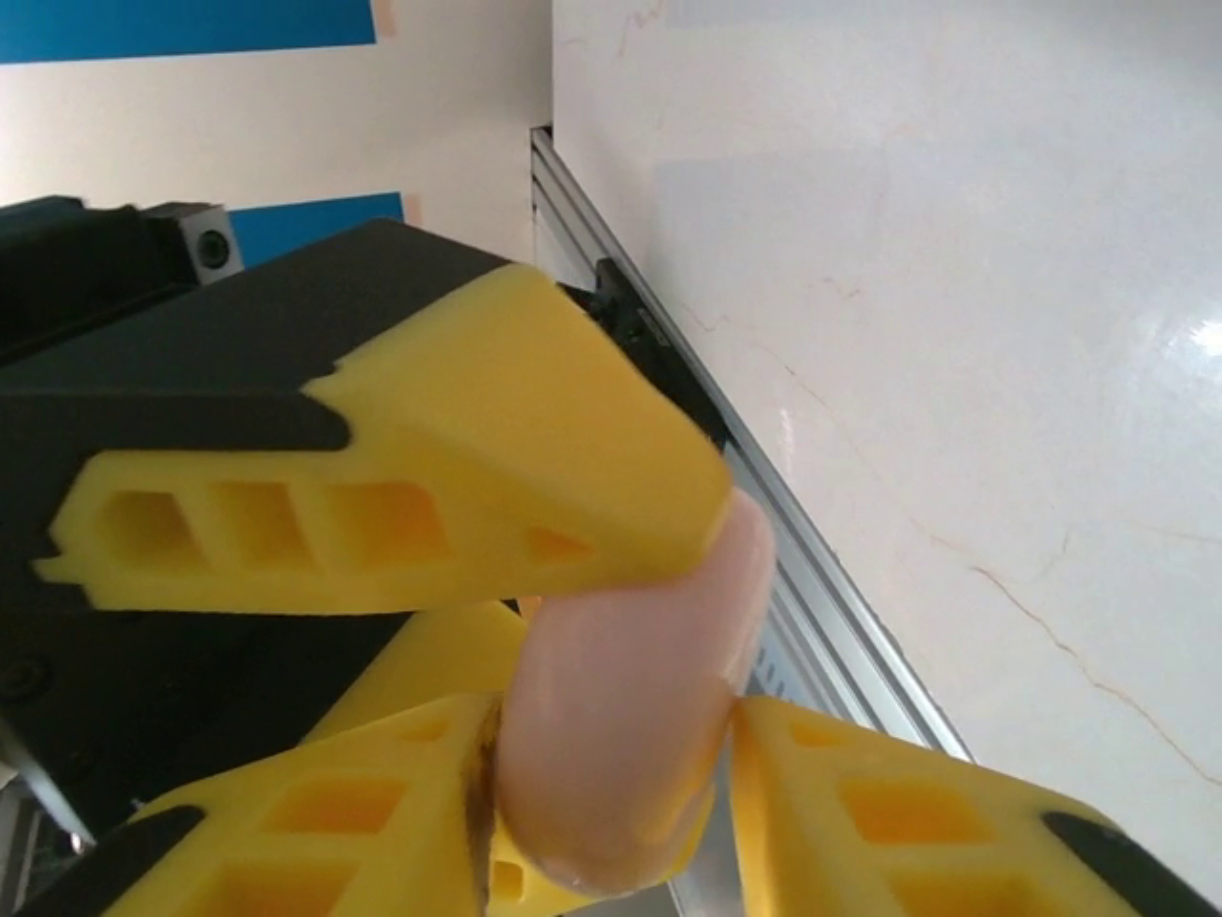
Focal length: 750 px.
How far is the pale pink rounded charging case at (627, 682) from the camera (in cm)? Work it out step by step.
Actual size: about 2.3 cm
Edges: (520, 653), (730, 710)
Apparent size = sqrt((730 - 520)^2 + (710 - 653)^2) = 218 px
Depth = focal length * actual size / apparent size = 750 * 2.3 / 218 = 7.9 cm
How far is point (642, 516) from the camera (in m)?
0.068
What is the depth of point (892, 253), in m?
0.252
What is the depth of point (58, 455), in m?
0.066
